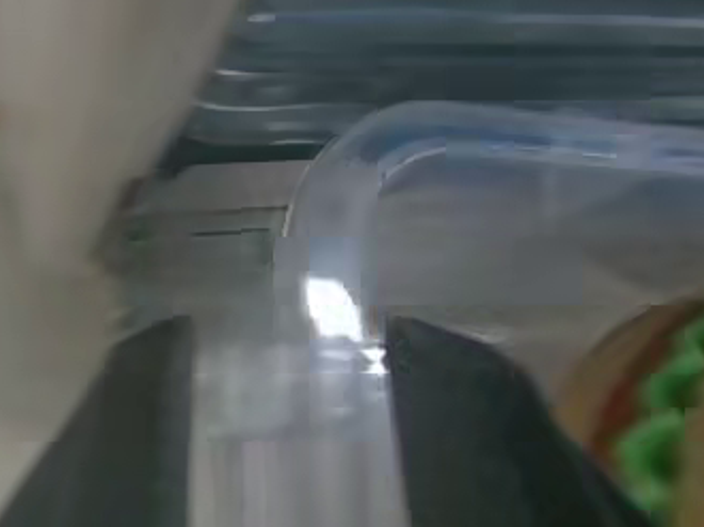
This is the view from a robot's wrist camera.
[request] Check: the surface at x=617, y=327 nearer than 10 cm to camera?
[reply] no
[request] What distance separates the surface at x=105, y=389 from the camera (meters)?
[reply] 0.078 m
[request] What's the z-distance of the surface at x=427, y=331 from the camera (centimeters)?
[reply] 9.6 cm
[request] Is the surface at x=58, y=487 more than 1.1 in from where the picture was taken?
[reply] yes
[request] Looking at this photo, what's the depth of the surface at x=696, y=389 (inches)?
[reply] 5.2 in
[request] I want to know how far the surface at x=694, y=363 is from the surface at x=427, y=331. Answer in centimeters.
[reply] 5.8 cm
